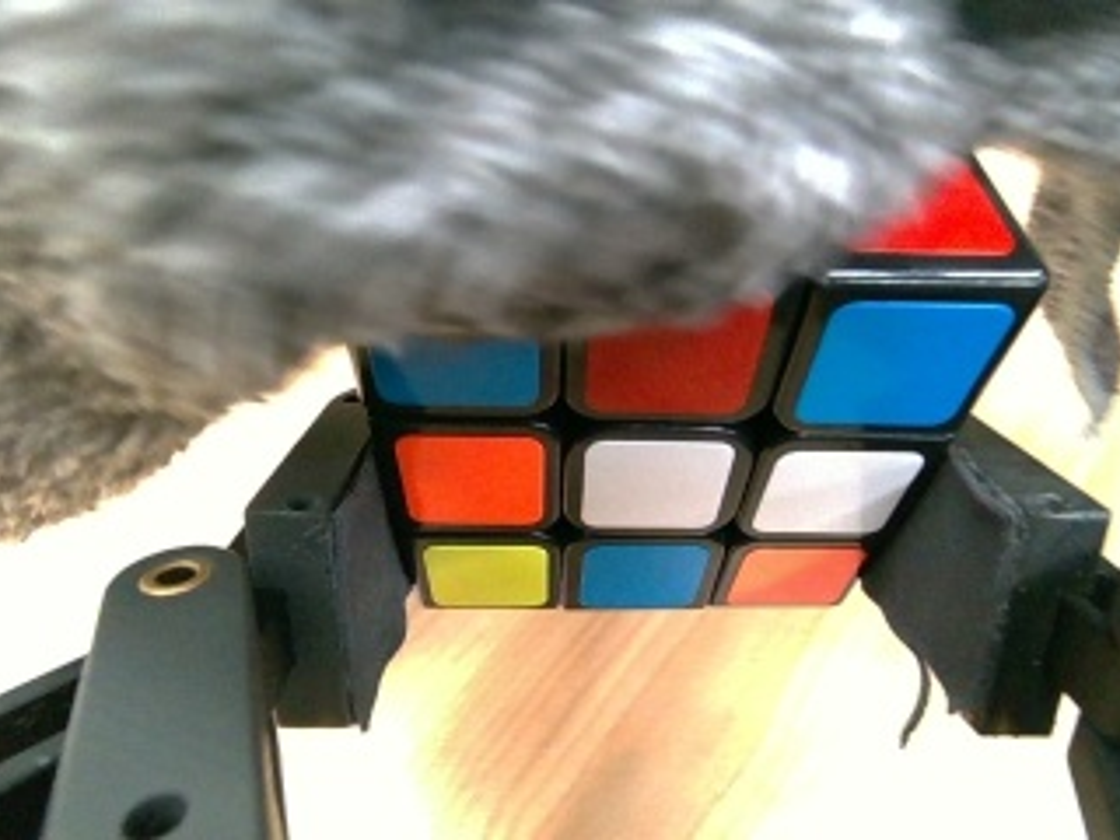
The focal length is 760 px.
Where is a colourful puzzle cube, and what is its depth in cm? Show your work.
Location: (656, 463)
Edges: (400, 537), (1002, 353)
Size in pixels = √((1002 − 400)² + (537 − 353)²) = 629 px
Physical size ≈ 6.9 cm
Distance = focal length × physical size ÷ size in pixels = 760 × 6.9 ÷ 629 = 8.3 cm
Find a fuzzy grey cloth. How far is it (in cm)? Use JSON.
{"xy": [341, 194], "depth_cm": 4.9}
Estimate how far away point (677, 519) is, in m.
0.091
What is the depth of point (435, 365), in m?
0.074
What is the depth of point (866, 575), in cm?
10.3
